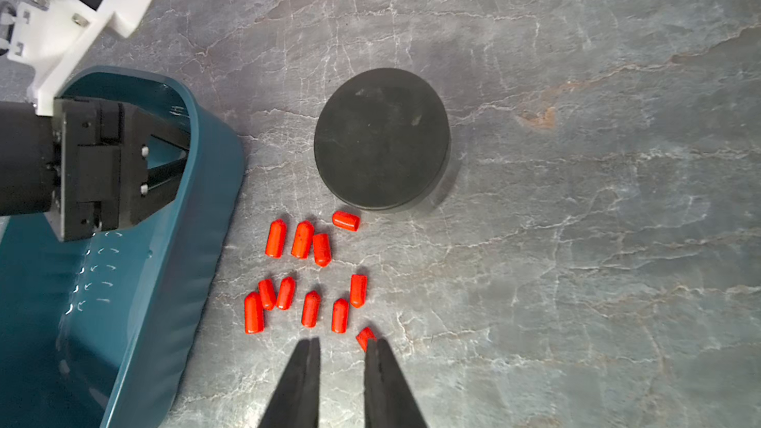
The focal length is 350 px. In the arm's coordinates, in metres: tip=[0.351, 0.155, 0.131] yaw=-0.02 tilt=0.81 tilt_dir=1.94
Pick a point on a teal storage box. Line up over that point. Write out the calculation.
Teal storage box: at (79, 337)
Spot straight below the gripper: (415, 313)
Gap right in the image ≈ -0.283 m
Gap up in the image ≈ -0.033 m
Image right, in the arm's axes = (cos(yaw), sin(yaw)) = (cos(-0.02), sin(-0.02)) = (1.000, -0.020)
Image up, in the arm's axes = (-sin(yaw), cos(yaw)) = (0.020, 1.000)
Move = gap right * image right + gap up * image up = -0.283 * (1.000, -0.020) + (-0.033) * (0.020, 1.000) = (-0.284, -0.027) m
Goal = tip + move = (0.351, 0.155) + (-0.284, -0.027) = (0.067, 0.128) m
Distance to move = sqrt((-0.284)^2 + (-0.027)^2) = 0.285 m
Lined up before moving (within 0.02 m)? 0.285 >= 0.02, so no
